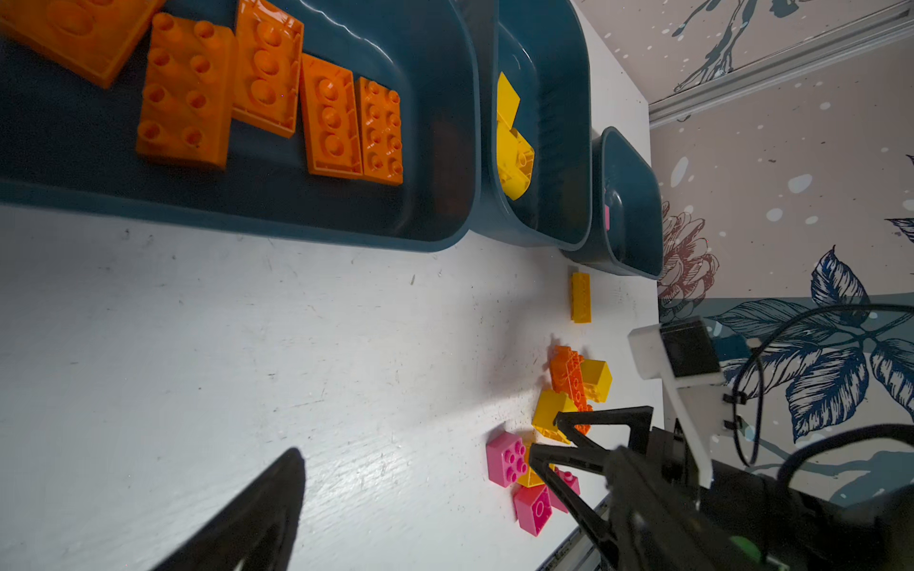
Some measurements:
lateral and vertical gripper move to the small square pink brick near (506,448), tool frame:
1.9 in to the right, 6.8 in down.
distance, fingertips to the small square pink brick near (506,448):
8.9 in.
